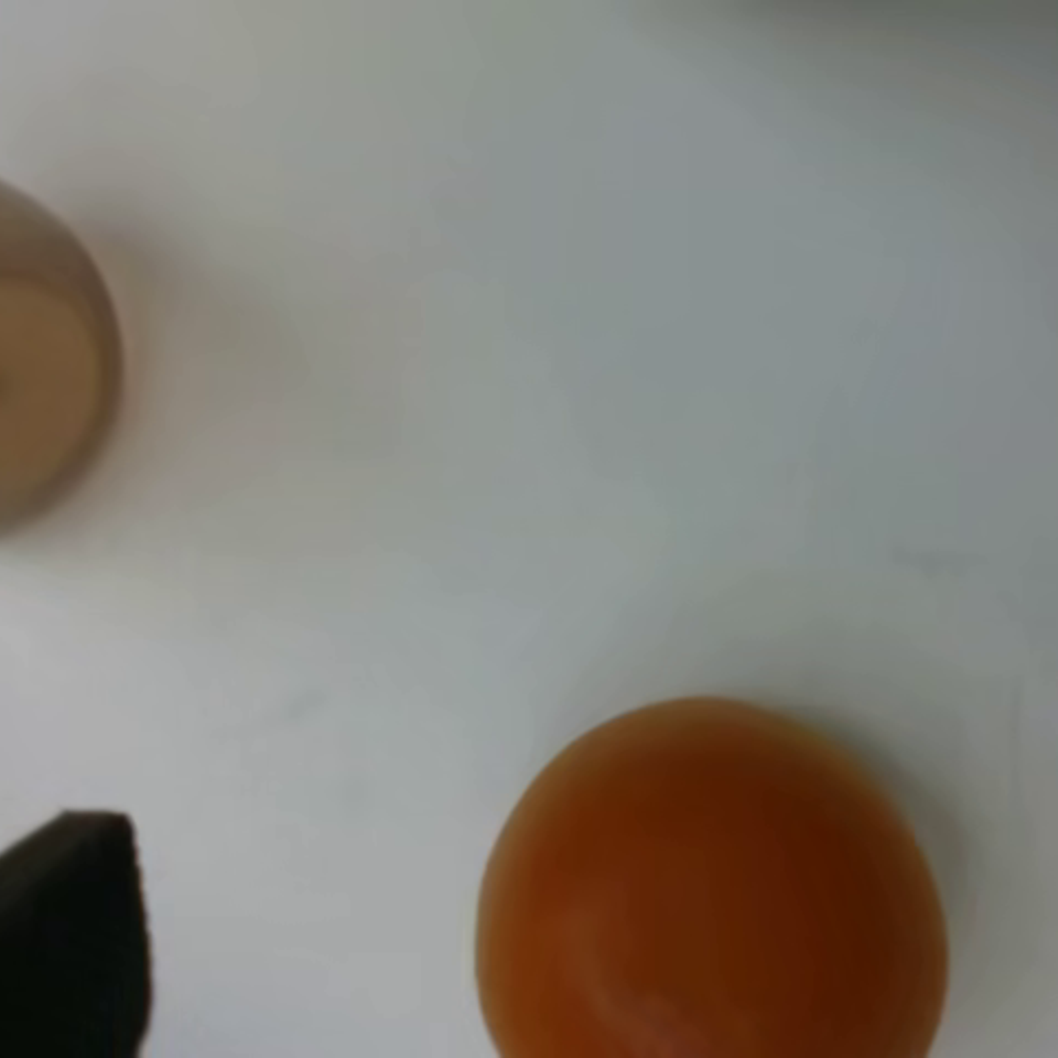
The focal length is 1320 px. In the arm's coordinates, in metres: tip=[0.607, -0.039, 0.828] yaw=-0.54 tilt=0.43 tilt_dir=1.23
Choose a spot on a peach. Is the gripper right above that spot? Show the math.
Peach: pixel (710, 880)
Spot straight below the gripper: (708, 774)
Gap right in the image ≈ 0.000 m
Gap up in the image ≈ -0.012 m
Image right, in the arm's axes = (cos(yaw), sin(yaw)) = (cos(-0.54), sin(-0.54)) = (0.858, -0.514)
Image up, in the arm's axes = (-sin(yaw), cos(yaw)) = (0.514, 0.858)
Move = gap right × image right + gap up × image up = 0.000 × (0.858, -0.514) + (-0.012) × (0.514, 0.858) = (-0.006, -0.010) m
Target = tip + move = (0.607, -0.039) + (-0.006, -0.010) = (0.601, -0.049) m
Length of the move = √((-0.006)² + (-0.010)²) = 0.012 m
Lined up (within 0.02 m)? 0.012 < 0.02, so yes
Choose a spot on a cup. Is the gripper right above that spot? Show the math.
Cup: pixel (5, 378)
Spot straight below the gripper: (708, 774)
Gap right in the image ≈ -0.102 m
Gap up in the image ≈ 0.058 m
Image right, in the arm's axes = (cos(yaw), sin(yaw)) = (cos(-0.54), sin(-0.54)) = (0.858, -0.514)
Image up, in the arm's axes = (-sin(yaw), cos(yaw)) = (0.514, 0.858)
Move = gap right × image right + gap up × image up = -0.102 × (0.858, -0.514) + 0.058 × (0.514, 0.858) = (-0.058, 0.102) m
Target = tip + move = (0.607, -0.039) + (-0.058, 0.102) = (0.549, 0.063) m
Length of the move = √((-0.058)² + 0.102²) = 0.117 m
Lined up (within 0.02 m)? 0.117 ≥ 0.02, so no
